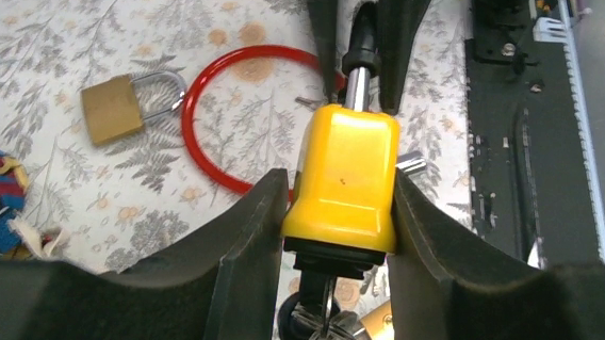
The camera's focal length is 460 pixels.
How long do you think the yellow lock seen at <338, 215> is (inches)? 1.3 inches
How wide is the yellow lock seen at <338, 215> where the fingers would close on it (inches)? 0.9 inches
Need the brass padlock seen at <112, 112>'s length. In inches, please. 4.0 inches
